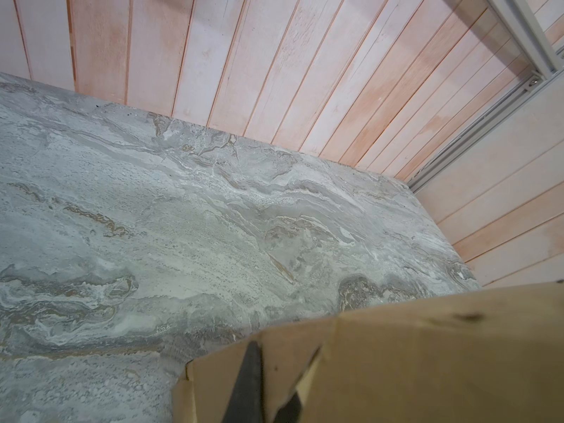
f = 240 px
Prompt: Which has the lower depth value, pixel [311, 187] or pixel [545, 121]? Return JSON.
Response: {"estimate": "pixel [311, 187]"}

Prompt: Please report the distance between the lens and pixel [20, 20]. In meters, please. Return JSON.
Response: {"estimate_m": 0.270}

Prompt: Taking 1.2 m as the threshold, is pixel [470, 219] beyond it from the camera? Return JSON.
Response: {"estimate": false}

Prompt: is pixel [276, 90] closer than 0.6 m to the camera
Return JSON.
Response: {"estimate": true}

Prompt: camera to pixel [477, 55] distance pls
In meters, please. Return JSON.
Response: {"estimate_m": 0.557}

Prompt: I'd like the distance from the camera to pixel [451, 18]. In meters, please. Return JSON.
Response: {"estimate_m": 0.475}

